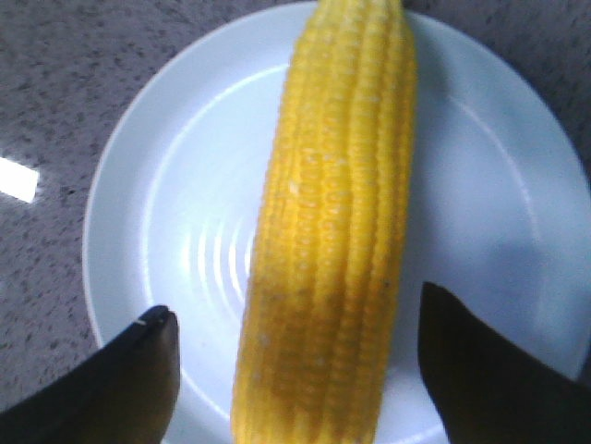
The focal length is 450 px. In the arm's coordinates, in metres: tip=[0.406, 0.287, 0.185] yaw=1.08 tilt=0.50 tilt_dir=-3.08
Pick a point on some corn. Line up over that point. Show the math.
Corn: pixel (327, 253)
Where the gripper would land: (318, 325)
Gap right in the image ≈ 0.003 m
Gap up in the image ≈ 0.021 m
Image right, in the arm's axes = (cos(yaw), sin(yaw)) = (cos(1.08), sin(1.08)) = (0.471, 0.882)
Image up, in the arm's axes = (-sin(yaw), cos(yaw)) = (-0.882, 0.471)
Move = gap right × image right + gap up × image up = 0.003 × (0.471, 0.882) + 0.021 × (-0.882, 0.471) = (-0.017, 0.013) m
Target = tip + move = (0.406, 0.287) + (-0.017, 0.013) = (0.389, 0.300) m
Length of the move = √((-0.017)² + 0.013²) = 0.021 m
Lined up before moving (within 0.02 m)? 0.021 ≥ 0.02, so no
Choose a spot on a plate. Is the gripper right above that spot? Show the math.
Plate: pixel (500, 219)
Where the gripper would land: (318, 325)
Gap right in the image ≈ 0.055 m
Gap up in the image ≈ 0.031 m
Image right, in the arm's axes = (cos(yaw), sin(yaw)) = (cos(1.08), sin(1.08)) = (0.471, 0.882)
Image up, in the arm's axes = (-sin(yaw), cos(yaw)) = (-0.882, 0.471)
Move = gap right × image right + gap up × image up = 0.055 × (0.471, 0.882) + 0.031 × (-0.882, 0.471) = (-0.001, 0.063) m
Target = tip + move = (0.406, 0.287) + (-0.001, 0.063) = (0.405, 0.350) m
Length of the move = √((-0.001)² + 0.063²) = 0.063 m
Lined up (within 0.02 m)? 0.063 ≥ 0.02, so no
